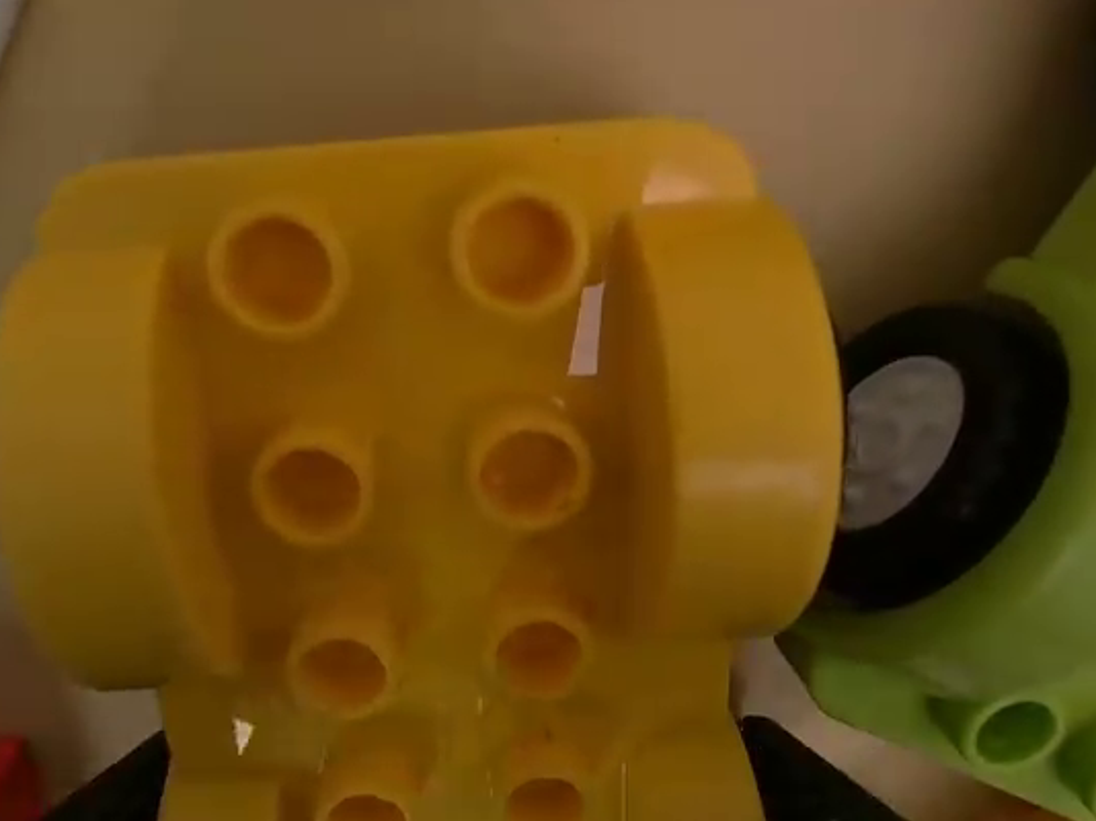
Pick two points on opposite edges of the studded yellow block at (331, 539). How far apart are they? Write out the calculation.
Physical size ~ 5.6 cm
Edge pixels: (1, 539), (830, 539)
Size in the image = 830 - 1 = 829 px
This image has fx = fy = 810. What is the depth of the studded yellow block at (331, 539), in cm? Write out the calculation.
Depth = focal length * physical size / size in the image = 810 * 5.6 / 829 = 5.5 cm
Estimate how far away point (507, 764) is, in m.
0.07
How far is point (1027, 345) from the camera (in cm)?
6.1
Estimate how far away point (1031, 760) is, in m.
0.07
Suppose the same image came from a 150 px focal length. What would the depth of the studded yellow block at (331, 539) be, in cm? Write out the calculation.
Depth = focal length * physical size / size in the image = 150 * 5.6 / 829 = 1.0 cm
